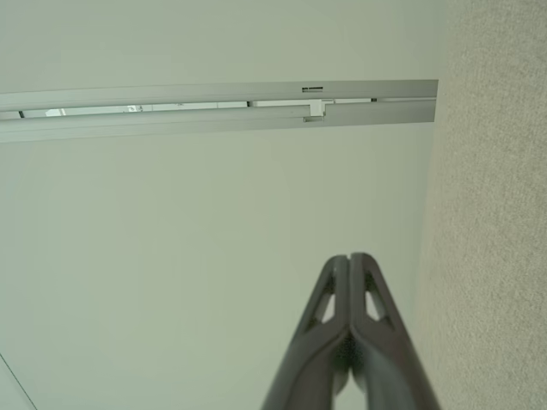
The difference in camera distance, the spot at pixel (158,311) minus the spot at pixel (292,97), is 20.7 cm.
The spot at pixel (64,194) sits 77.9 cm from the camera.
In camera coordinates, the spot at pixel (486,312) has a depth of 29.5 cm.
